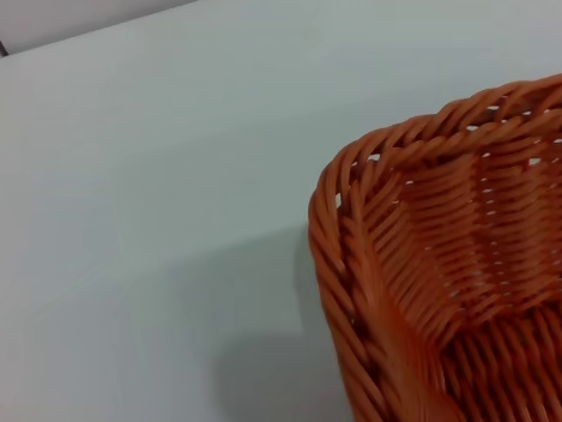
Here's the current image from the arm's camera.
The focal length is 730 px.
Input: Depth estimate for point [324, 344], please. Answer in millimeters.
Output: 303
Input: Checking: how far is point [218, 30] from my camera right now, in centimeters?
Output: 39.9
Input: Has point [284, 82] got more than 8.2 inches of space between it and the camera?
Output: yes
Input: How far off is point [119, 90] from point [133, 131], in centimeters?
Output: 2.9
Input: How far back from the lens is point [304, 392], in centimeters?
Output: 29.3
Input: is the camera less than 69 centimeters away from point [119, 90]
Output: yes
